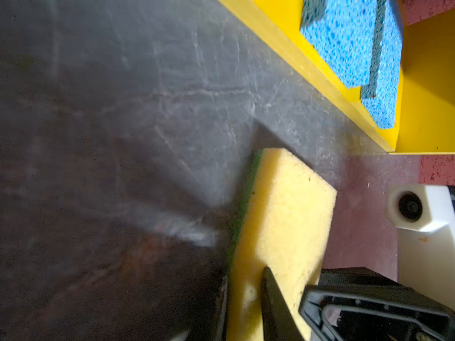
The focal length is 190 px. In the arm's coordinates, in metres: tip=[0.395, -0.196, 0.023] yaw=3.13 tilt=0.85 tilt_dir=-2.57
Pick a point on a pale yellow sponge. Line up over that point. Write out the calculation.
Pale yellow sponge: at (285, 225)
Where the gripper would land: (245, 277)
Offset right in the picture ≈ 0.018 m
Offset up in the picture ≈ 0.023 m
Picture right, in the arm's axes = (cos(yaw), sin(yaw)) = (cos(3.13), sin(3.13)) = (-1.000, 0.012)
Picture up, in the arm's axes = (-sin(yaw), cos(yaw)) = (-0.012, -1.000)
Move = offset right · picture right + offset up · picture up = 0.018 · (-1.000, 0.012) + 0.023 · (-0.012, -1.000) = (-0.018, -0.023) m
Goal = tip + move = (0.395, -0.196) + (-0.018, -0.023) = (0.377, -0.219) m
Distance to move = √((-0.018)² + (-0.023)²) = 0.029 m
Lined up before moving (within 0.02 m)? 0.029 ≥ 0.02, so no
